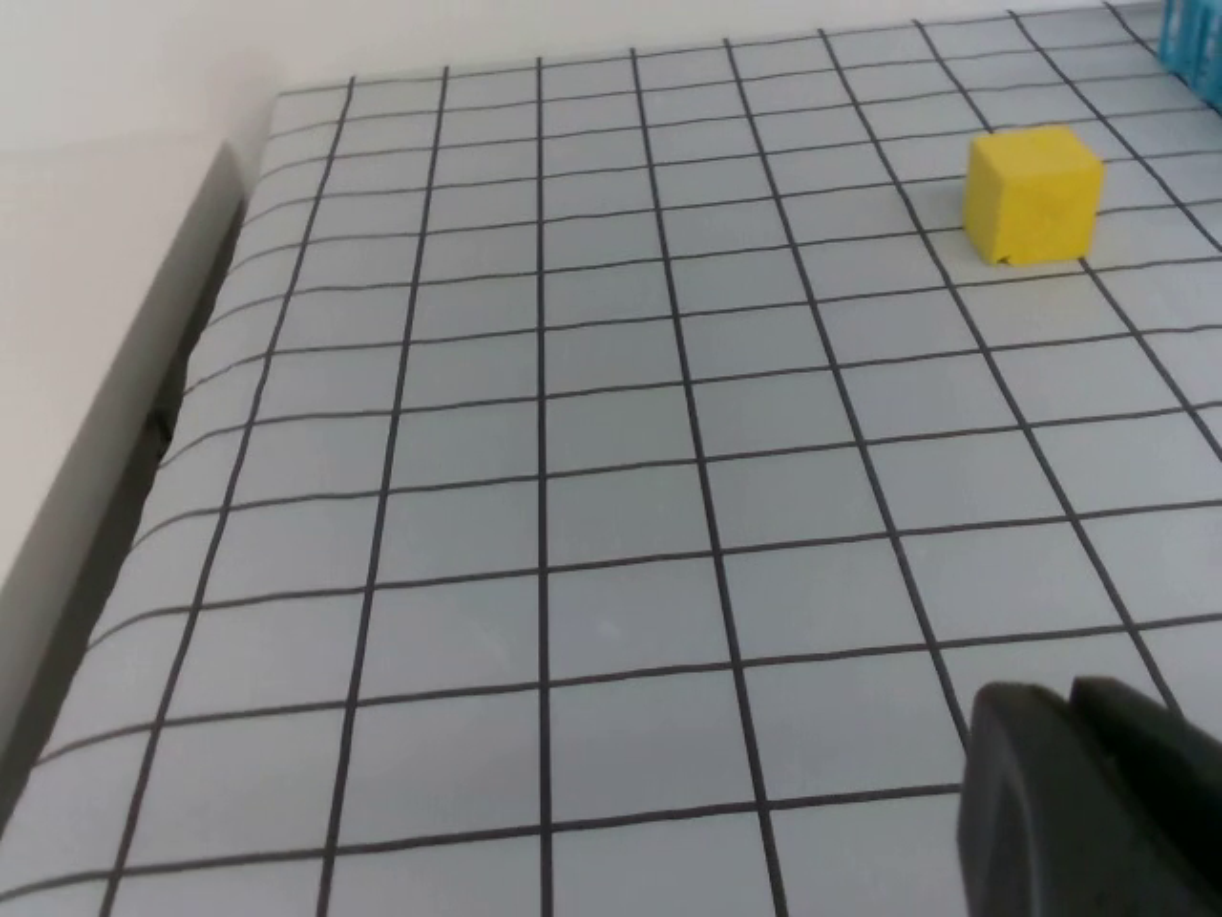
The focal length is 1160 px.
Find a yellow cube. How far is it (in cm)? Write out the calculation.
Pixel: (1030, 190)
Edge pixels: (1032, 127), (1032, 264)
Apparent span = 264 - 127 = 137 px
True span ≈ 5.1 cm
Distance = focal length × true span / apparent span = 1160 × 5.1 / 137 = 43.2 cm
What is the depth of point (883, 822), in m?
0.255
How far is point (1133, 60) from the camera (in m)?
0.567
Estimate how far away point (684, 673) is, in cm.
29.2
